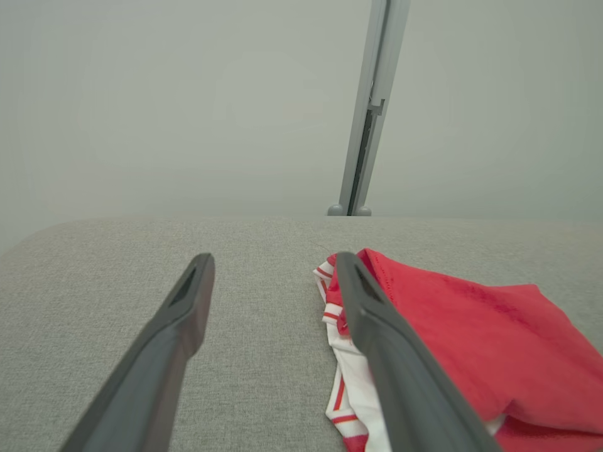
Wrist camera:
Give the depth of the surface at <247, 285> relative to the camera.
31.2 centimetres
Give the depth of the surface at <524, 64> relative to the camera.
70.3 centimetres
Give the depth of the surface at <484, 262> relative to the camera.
38.8 centimetres
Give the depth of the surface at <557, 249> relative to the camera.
45.0 centimetres
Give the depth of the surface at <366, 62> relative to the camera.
67.7 centimetres
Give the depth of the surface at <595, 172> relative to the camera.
84.8 centimetres
